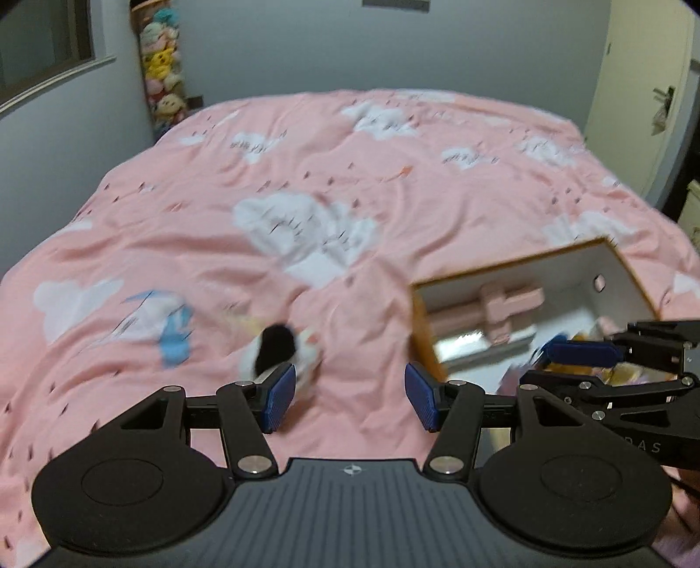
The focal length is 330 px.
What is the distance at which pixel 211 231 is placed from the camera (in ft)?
1.453

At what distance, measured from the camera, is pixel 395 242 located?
494 mm

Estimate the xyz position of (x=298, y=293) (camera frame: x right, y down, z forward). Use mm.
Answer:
(-75, 6, 441)

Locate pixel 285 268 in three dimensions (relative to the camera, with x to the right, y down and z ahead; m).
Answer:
(-0.099, -0.032, 0.472)

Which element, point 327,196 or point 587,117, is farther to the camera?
point 587,117

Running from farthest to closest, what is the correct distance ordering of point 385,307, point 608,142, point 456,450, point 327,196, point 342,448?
point 608,142 → point 327,196 → point 385,307 → point 342,448 → point 456,450

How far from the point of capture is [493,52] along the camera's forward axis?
161.7 cm

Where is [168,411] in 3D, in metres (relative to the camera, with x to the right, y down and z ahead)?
(-0.053, 0.035, 0.078)

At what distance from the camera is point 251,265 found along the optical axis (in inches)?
17.05

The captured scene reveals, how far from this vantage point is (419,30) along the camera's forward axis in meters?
1.563

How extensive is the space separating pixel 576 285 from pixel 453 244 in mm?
221

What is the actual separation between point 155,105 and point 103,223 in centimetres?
189.7

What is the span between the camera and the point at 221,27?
1.470m

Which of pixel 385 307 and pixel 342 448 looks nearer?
pixel 342 448

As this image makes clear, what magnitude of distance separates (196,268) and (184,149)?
51.1cm

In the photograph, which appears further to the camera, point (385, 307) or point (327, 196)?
point (327, 196)

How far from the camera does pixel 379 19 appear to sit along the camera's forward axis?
1520 millimetres

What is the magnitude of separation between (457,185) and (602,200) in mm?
354

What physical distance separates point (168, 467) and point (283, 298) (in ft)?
1.246

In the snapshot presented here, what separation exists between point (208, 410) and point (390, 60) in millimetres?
2266

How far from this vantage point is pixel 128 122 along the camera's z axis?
1.510 m

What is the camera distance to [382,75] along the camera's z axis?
1.810 m

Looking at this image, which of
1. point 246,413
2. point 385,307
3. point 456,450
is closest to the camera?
point 456,450
